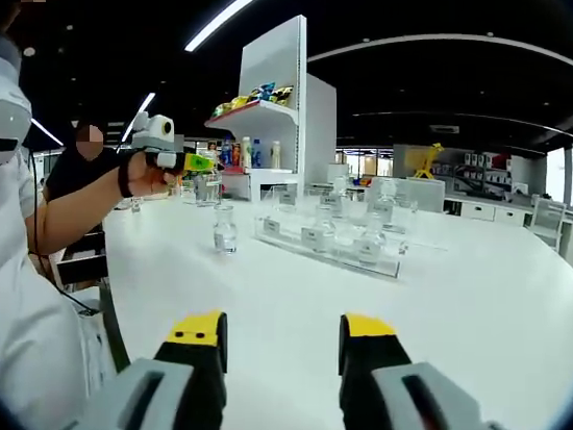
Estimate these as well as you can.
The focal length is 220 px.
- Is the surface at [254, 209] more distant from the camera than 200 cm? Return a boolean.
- false
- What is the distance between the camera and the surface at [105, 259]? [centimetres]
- It's roughly 51.3 cm from the lens.
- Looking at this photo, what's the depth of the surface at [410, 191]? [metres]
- Around 1.052 m.
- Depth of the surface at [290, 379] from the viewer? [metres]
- The surface at [290, 379] sits about 0.144 m away.
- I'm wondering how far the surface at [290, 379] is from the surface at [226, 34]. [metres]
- It comes to 3.381 m.
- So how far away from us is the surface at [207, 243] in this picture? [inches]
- That's 18.7 in.
